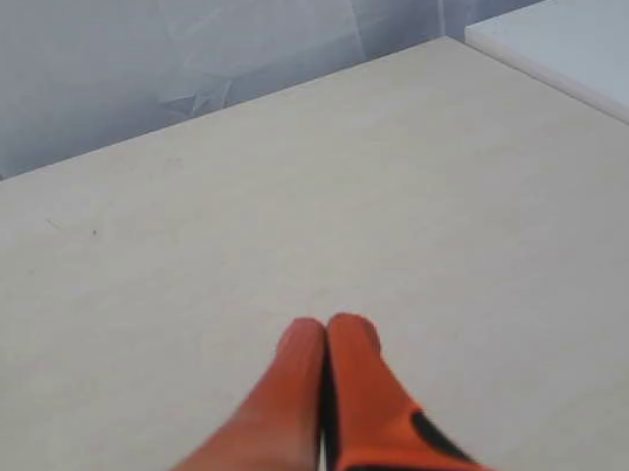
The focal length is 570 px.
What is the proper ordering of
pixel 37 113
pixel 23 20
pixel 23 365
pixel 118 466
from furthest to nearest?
pixel 37 113
pixel 23 20
pixel 23 365
pixel 118 466

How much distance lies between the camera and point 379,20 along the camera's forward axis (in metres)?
0.73

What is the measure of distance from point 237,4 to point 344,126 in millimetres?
219

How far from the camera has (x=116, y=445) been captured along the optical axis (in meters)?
0.33

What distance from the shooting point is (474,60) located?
629 millimetres

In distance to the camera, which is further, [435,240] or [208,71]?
[208,71]

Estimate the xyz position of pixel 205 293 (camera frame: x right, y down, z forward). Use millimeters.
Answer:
(-77, 41, 411)

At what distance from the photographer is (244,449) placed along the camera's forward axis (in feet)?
0.24

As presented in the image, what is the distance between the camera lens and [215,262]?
0.44 meters

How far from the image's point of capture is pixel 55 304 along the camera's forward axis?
1.441ft

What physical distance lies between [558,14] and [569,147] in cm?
27.7

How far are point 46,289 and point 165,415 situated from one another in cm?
18.4

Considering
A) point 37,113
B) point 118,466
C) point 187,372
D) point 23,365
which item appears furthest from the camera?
point 37,113

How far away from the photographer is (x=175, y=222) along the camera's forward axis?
49.5cm

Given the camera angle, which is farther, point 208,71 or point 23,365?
point 208,71

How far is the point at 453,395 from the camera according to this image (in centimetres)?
30.3

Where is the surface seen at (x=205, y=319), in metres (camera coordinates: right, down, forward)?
(-0.073, 0.056, 0.390)

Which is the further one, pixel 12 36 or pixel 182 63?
pixel 182 63

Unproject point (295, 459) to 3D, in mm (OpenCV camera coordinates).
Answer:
(-2, 26, 70)

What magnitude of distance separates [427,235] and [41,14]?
47.8 centimetres

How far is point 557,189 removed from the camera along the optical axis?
0.42 meters

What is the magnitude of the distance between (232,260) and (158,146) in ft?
0.81

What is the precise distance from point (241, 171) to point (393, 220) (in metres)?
0.18
